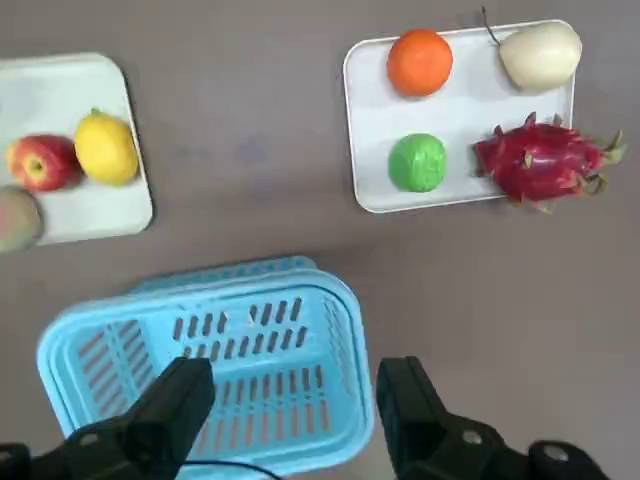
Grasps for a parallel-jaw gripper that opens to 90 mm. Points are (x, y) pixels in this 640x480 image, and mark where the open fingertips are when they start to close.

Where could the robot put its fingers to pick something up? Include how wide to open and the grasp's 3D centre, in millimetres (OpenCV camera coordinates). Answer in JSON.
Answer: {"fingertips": [[402, 27], [432, 101]], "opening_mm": 90, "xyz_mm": [112, -211, 453]}

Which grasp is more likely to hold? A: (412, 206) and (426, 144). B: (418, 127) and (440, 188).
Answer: B

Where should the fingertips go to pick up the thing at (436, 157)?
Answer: [[395, 184], [441, 139]]

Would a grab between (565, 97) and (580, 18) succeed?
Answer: No

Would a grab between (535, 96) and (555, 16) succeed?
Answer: Yes

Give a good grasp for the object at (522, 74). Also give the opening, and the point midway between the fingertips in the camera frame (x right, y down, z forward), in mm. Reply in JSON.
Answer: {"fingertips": [[533, 94], [552, 18]], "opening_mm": 86, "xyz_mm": [266, -227, 465]}

